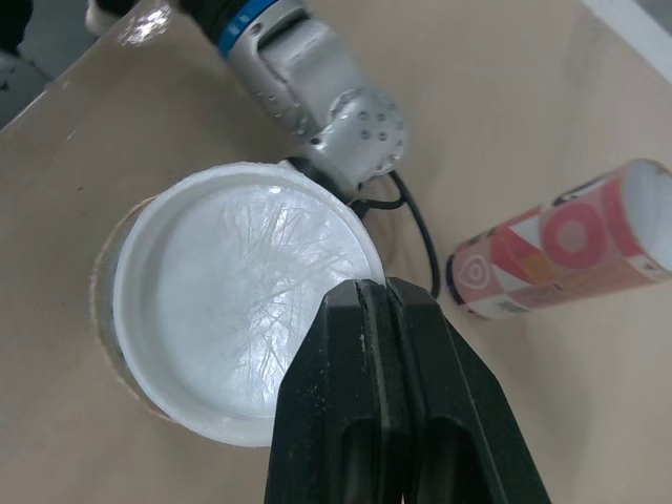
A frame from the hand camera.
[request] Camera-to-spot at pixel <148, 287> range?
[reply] 4.2 inches.
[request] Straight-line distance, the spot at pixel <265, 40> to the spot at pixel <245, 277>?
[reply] 6.7 inches.
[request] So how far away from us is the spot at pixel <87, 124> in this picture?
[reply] 9.8 inches.
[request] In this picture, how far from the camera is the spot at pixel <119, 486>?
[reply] 8.0 inches.
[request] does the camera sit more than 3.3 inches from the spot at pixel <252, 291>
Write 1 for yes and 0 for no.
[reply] 1
